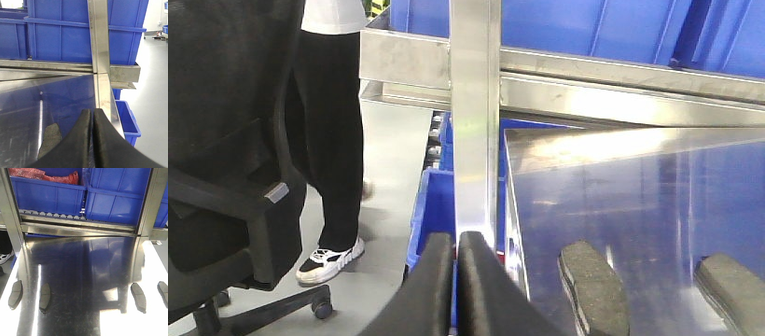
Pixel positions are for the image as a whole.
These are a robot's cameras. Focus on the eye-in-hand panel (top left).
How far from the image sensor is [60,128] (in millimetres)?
381

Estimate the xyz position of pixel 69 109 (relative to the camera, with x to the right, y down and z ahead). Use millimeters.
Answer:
(-36, 67, 448)

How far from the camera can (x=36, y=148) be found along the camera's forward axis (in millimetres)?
337

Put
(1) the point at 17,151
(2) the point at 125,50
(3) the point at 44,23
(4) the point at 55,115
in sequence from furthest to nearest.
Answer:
1. (2) the point at 125,50
2. (3) the point at 44,23
3. (4) the point at 55,115
4. (1) the point at 17,151

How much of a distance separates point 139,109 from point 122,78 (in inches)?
51.40

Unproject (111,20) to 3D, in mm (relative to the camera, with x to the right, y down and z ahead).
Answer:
(106, -248, 666)

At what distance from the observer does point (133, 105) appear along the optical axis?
196.8 cm

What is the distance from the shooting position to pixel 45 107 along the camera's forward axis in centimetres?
46.7

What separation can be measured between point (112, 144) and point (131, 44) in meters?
0.69

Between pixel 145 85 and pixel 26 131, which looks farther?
pixel 145 85

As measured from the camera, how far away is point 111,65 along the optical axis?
0.72 metres

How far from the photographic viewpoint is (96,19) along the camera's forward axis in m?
0.58

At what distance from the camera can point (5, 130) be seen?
39.7 centimetres

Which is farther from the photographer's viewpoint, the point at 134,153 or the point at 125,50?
the point at 125,50

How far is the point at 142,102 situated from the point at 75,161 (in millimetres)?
2087

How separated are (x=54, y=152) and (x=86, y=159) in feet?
0.04

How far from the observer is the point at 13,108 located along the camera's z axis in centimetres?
47.8
